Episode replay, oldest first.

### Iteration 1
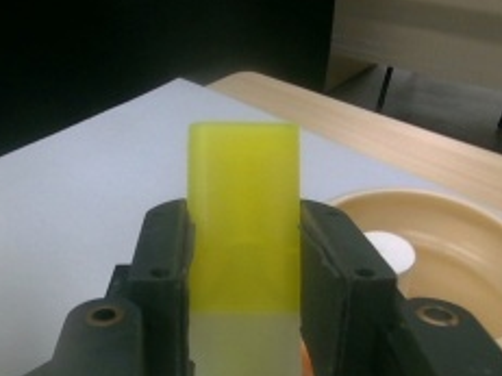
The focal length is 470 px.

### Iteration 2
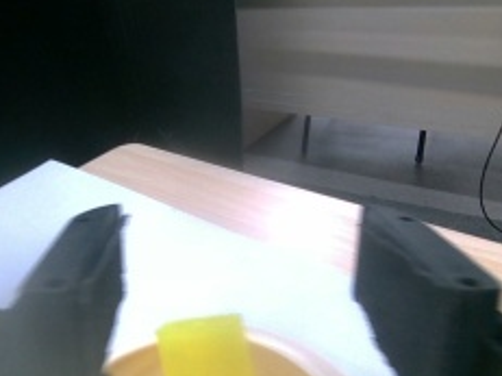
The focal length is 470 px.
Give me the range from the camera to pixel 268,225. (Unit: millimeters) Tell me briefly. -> It's about 384 mm away.
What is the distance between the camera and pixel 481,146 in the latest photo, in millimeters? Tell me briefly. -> 1783 mm, roughly.
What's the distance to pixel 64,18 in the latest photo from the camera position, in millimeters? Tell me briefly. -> Pixel 64,18 in the latest photo sits about 1066 mm away.
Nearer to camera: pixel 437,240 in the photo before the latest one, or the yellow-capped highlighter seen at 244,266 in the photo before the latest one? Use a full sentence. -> The yellow-capped highlighter seen at 244,266 in the photo before the latest one is closer to the camera.
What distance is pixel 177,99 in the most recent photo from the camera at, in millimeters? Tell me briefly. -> 1276 mm or so.
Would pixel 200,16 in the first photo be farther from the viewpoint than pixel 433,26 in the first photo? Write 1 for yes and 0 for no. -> 0
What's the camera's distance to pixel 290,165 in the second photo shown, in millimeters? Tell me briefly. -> It's 1850 mm away.
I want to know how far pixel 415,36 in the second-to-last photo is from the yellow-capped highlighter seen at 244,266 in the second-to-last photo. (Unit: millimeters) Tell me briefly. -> The distance is about 1555 mm.
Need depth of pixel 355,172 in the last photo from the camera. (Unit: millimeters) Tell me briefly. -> Maybe 1748 mm.
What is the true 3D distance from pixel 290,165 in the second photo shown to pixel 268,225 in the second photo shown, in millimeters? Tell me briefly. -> It's about 1476 mm.
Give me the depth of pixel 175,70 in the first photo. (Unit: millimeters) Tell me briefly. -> Looks like 1036 mm.
